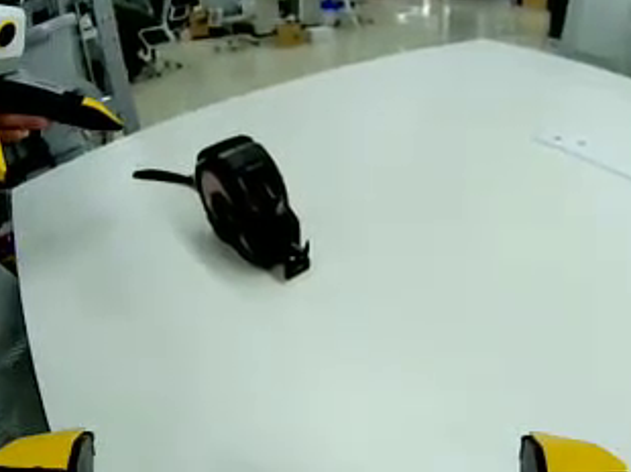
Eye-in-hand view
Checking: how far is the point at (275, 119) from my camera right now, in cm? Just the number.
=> 55.9
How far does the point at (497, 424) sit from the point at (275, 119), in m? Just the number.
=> 0.466
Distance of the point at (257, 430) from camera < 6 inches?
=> Nope.
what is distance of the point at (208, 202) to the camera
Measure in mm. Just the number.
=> 342
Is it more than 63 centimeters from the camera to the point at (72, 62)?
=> Yep.
